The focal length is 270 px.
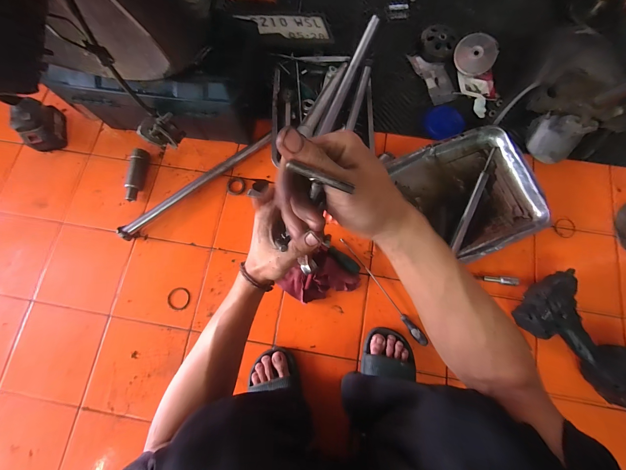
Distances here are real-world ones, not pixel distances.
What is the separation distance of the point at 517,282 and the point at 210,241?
0.76 meters

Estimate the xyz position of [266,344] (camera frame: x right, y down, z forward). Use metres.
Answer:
(-0.109, 0.258, 0.629)

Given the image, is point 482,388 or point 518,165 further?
point 518,165

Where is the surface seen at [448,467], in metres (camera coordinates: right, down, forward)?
(0.090, 0.155, 0.178)

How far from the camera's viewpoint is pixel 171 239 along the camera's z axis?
0.69 meters

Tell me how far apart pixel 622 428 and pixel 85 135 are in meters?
1.51

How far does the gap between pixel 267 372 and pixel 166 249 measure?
39.3 centimetres

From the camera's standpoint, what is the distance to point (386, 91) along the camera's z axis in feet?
2.53

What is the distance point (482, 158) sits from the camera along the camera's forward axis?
2.339 ft

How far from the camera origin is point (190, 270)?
0.67 m

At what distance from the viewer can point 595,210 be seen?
2.460 feet

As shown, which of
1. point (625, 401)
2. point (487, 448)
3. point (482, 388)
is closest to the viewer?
point (487, 448)

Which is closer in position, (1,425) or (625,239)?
(1,425)

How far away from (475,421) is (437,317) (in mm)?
101

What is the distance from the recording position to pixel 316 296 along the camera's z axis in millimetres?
636

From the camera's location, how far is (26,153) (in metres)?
0.75

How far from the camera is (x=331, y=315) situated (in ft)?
2.12

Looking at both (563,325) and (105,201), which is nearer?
(563,325)

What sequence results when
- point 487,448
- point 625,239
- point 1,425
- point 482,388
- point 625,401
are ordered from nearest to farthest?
point 487,448 < point 482,388 < point 625,401 < point 1,425 < point 625,239

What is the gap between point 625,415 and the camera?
57.9 cm

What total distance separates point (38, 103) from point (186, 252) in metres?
0.55

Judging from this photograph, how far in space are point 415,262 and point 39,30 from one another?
44.0 centimetres

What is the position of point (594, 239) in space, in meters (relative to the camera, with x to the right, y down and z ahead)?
(0.716, 0.012, 0.680)
